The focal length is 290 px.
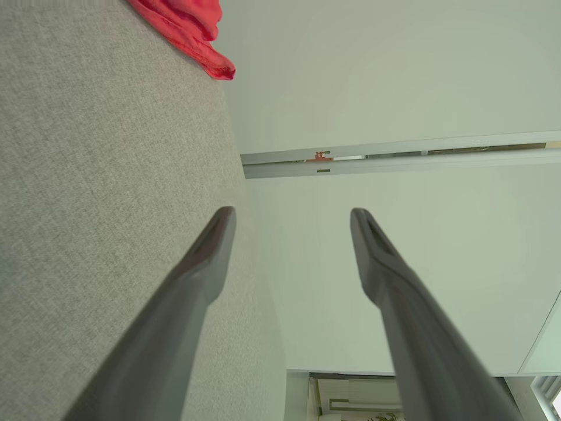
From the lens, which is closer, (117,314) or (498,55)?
(117,314)

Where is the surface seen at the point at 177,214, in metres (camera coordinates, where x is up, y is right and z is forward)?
(-0.003, -0.087, 0.242)

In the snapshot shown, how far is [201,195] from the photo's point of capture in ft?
0.933

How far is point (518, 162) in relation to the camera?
26.45 inches

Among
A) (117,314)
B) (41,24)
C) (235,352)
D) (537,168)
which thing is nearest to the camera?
(41,24)

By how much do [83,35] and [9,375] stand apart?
0.178 meters

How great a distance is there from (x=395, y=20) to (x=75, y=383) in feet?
2.347

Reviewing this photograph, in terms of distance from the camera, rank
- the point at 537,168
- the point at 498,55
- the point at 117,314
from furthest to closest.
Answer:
the point at 537,168
the point at 498,55
the point at 117,314

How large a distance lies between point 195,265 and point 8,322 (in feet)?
0.360

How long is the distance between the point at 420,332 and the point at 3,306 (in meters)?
0.163

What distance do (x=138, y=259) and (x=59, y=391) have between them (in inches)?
3.20

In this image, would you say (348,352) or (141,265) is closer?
(141,265)

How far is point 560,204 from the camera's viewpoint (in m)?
0.714

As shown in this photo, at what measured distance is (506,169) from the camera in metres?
0.686

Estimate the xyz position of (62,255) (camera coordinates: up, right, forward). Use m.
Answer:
(-0.023, -0.112, 0.146)

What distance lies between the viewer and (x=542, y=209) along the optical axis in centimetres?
72.9

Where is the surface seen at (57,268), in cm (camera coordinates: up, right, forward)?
(-3.0, -11.3, 14.4)

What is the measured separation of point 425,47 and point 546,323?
98.8 centimetres

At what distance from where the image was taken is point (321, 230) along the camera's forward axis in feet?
2.827

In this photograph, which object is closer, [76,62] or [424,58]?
[76,62]

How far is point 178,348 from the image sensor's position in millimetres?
64

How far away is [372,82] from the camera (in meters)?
0.623

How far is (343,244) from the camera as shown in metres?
0.876
